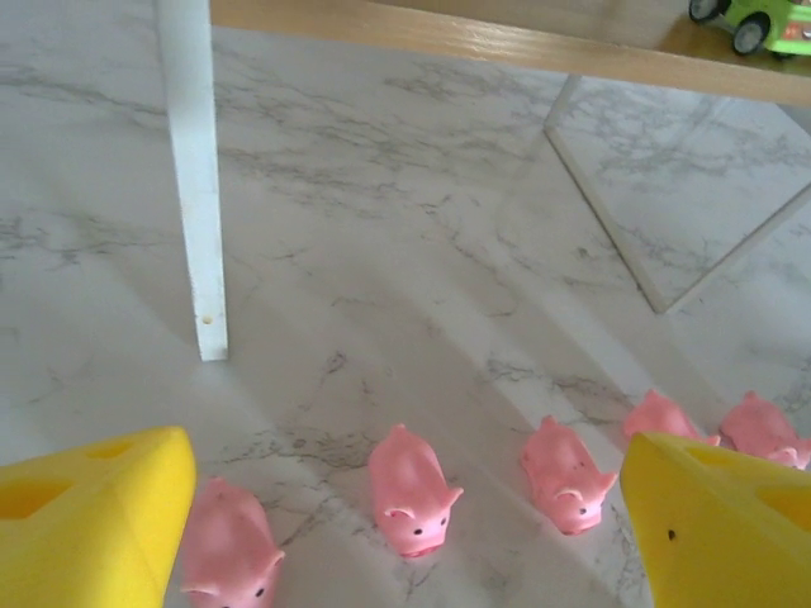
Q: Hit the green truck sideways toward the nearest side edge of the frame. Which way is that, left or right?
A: Right
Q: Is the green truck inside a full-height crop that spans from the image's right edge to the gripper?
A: Yes
